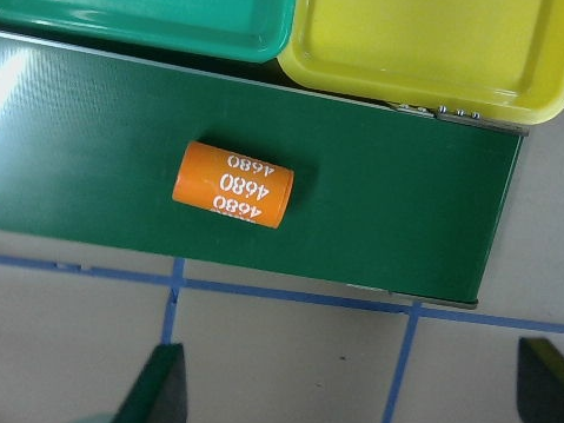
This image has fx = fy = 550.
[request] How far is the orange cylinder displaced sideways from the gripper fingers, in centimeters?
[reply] 6.9 centimetres to the left.
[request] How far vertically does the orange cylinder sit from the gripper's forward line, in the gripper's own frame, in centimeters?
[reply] 1.0 centimetres up.
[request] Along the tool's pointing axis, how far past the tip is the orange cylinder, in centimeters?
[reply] 24.3 centimetres.
